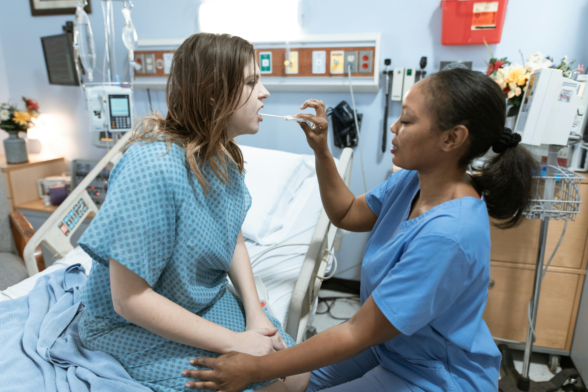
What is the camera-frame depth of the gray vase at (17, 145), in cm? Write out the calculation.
Edges: (12, 131), (18, 163)
Physical size across the line of sight: about 22.4 cm
Apparent size = sqrt((18 - 12)^2 + (163 - 131)^2) = 33 px
Focal length: about 370 px
Distance from the camera = focal length * physical size / apparent size = 370 * 22.4 / 33 = 251.2 cm
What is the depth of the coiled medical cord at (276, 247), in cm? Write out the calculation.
Edges: (260, 253), (336, 268)
Physical size across the line of sight: about 31.5 cm
Apparent size = sqrt((336 - 260)^2 + (268 - 253)^2) = 77 px
Distance from the camera = focal length * physical size / apparent size = 370 * 31.5 / 77 = 151.4 cm
